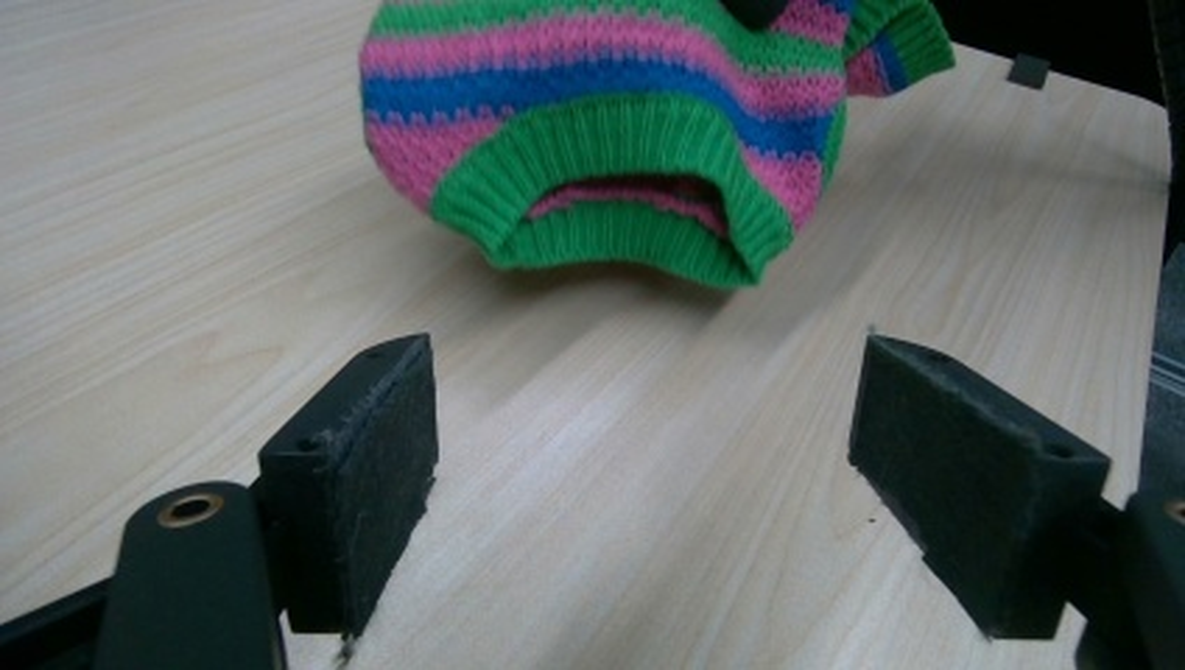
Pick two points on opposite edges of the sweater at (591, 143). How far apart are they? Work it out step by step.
Actual span ≈ 15.2 cm
Opposite edges: (367, 143), (839, 143)
Span in pixels = 839 − 367 = 472 px
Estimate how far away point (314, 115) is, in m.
0.291
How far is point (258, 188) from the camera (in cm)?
25.0
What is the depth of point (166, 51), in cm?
32.3
